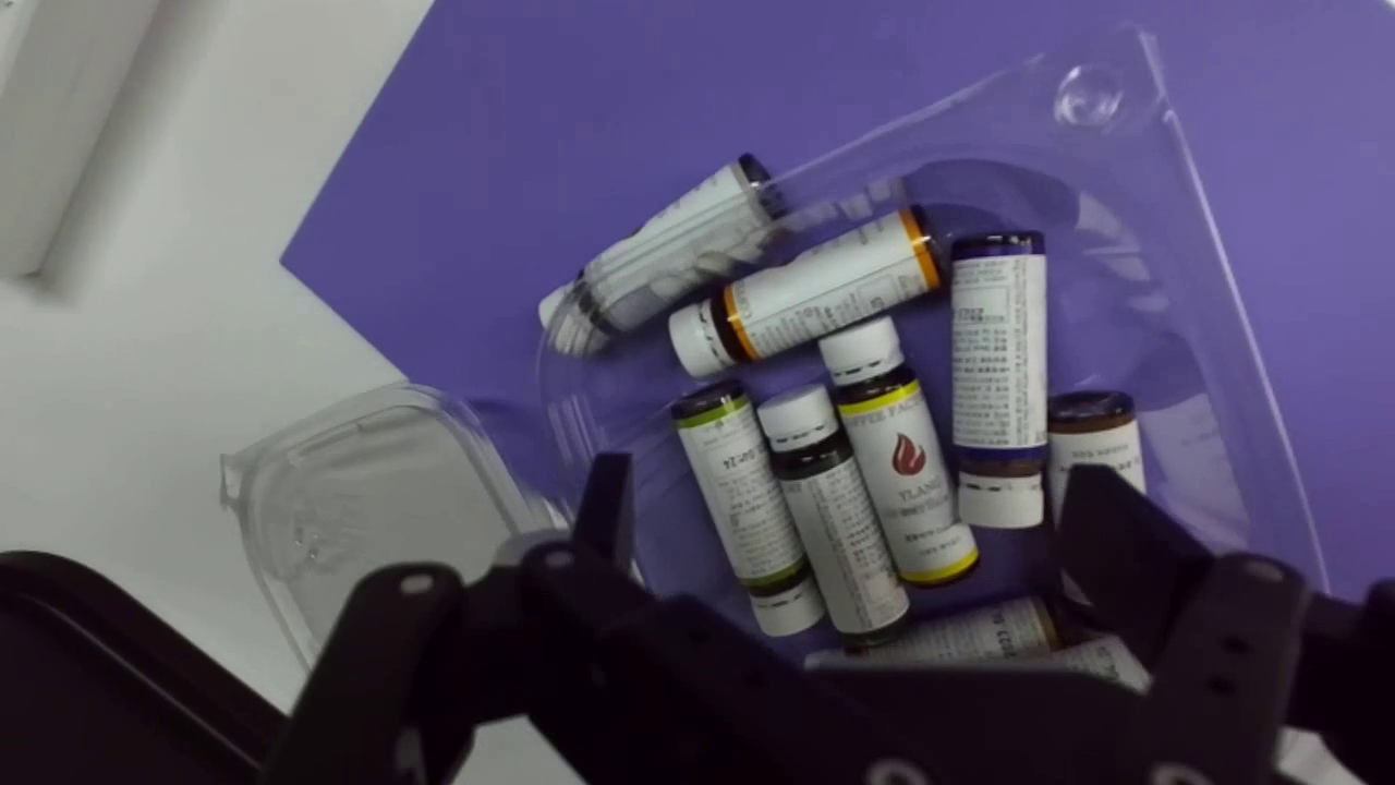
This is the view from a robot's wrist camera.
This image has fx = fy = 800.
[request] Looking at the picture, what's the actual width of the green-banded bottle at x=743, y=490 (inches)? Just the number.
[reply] 0.9
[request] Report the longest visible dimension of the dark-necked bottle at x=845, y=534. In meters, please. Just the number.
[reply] 0.078
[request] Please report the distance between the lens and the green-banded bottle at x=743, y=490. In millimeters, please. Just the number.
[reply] 237
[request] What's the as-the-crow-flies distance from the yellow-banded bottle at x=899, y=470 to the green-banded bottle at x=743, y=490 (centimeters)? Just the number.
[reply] 4.6
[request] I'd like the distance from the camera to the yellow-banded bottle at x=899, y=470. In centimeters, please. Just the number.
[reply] 22.4
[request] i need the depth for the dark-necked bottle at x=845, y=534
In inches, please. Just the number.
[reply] 9.1
